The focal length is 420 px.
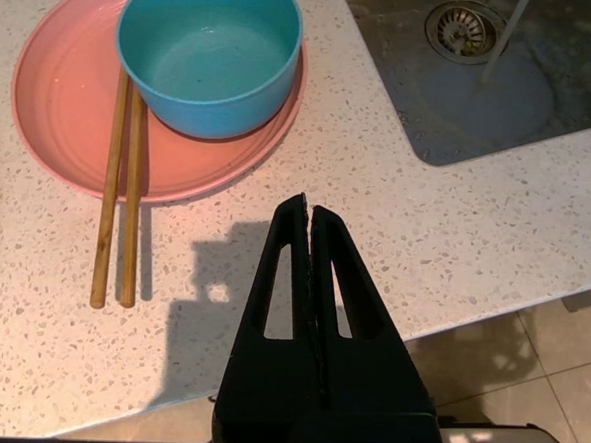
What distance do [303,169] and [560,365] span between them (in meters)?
1.063

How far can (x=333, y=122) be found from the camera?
0.995 ft

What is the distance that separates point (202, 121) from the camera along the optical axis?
25.3 cm

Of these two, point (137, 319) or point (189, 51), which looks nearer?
point (137, 319)

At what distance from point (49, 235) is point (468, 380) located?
1.021 meters

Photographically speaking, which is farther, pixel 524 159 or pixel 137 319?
pixel 524 159

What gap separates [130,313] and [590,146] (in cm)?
31.9

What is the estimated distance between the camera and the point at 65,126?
28.7 cm

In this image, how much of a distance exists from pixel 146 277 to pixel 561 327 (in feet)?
3.793

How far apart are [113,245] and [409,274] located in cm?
18.5

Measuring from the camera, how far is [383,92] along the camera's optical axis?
31.5 cm

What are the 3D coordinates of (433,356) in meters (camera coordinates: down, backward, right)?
(0.329, -1.047, 0.334)

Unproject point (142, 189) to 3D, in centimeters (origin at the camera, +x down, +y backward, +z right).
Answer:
(-2.1, -27.1, -10.0)

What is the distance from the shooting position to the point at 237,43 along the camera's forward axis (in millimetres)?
311

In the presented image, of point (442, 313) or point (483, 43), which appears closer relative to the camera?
point (442, 313)

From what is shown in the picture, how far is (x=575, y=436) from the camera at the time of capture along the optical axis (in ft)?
3.250

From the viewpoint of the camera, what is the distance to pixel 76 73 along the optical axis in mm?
303

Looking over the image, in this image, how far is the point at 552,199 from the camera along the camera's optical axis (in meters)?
0.284

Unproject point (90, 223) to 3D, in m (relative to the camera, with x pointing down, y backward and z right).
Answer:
(0.001, -0.269, -0.134)

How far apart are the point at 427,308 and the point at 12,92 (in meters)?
0.300

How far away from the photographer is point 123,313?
247mm
